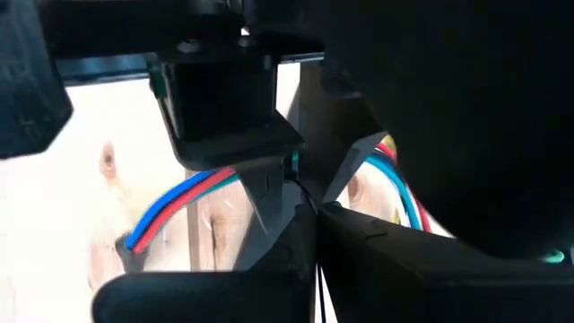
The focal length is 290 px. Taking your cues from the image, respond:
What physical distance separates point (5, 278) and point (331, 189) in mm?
205

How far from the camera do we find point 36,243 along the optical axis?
0.179 metres

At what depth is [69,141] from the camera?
187mm

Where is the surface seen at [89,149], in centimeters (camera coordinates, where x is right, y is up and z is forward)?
(-13.2, 0.9, 19.0)

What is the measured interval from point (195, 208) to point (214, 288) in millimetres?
180

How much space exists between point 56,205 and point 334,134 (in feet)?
0.609

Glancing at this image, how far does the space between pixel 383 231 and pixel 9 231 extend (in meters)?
0.223

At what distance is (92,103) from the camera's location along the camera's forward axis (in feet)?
0.629

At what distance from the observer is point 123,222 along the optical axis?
192mm

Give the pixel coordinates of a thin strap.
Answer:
(304, 196)

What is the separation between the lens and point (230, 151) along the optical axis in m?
0.075

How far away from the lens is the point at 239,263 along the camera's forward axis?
8.29 inches

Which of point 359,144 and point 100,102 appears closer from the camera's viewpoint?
point 359,144

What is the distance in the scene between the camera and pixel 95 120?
19.2cm

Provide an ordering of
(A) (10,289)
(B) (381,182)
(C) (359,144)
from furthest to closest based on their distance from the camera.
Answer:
(B) (381,182) > (A) (10,289) > (C) (359,144)

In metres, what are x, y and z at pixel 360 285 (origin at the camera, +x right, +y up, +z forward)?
(0.015, -0.025, 0.059)

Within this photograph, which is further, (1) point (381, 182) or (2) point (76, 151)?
(1) point (381, 182)

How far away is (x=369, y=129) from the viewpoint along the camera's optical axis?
0.092 m
